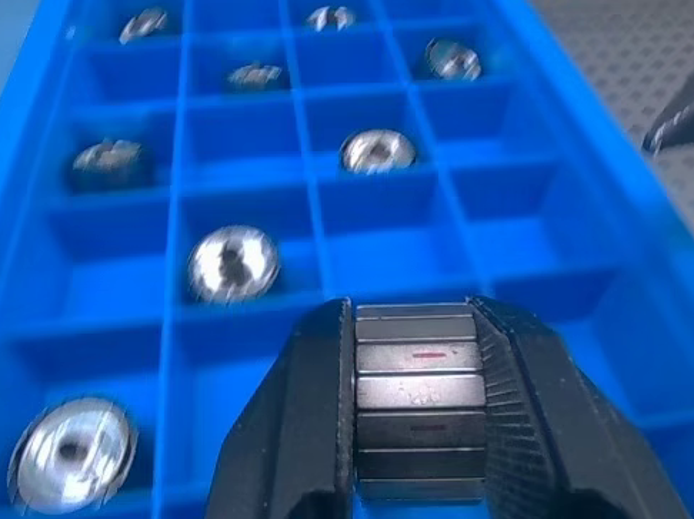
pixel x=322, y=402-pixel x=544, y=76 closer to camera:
pixel x=322, y=402
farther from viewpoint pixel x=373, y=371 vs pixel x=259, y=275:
pixel x=259, y=275
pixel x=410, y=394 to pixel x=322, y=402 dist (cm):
1.9
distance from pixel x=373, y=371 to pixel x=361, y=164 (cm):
16.0
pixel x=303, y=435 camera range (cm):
6.3
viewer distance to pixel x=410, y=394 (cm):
8.1
